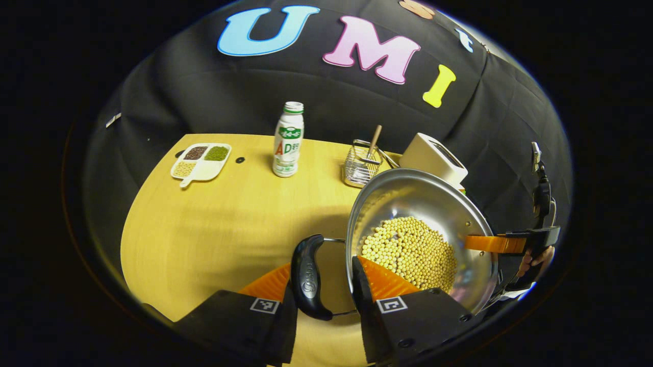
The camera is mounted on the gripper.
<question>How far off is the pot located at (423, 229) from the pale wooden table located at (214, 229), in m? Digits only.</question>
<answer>0.382</answer>
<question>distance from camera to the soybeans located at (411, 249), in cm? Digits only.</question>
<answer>19.5</answer>
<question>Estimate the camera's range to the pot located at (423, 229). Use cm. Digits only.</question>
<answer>22.3</answer>
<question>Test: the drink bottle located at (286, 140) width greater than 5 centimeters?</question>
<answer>yes</answer>
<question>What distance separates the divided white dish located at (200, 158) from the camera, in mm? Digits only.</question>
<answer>355</answer>
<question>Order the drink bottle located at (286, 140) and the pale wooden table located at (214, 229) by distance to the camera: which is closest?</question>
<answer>pale wooden table</answer>
